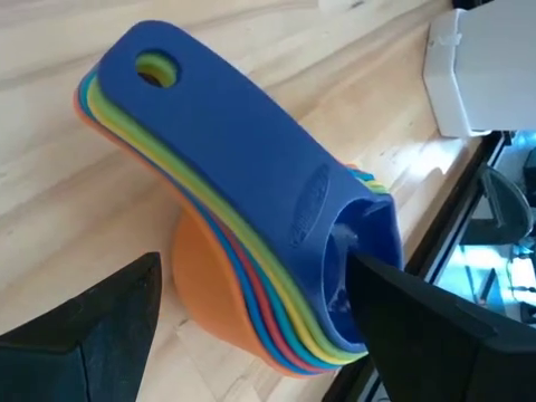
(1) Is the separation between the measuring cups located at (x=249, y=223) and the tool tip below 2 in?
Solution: Yep
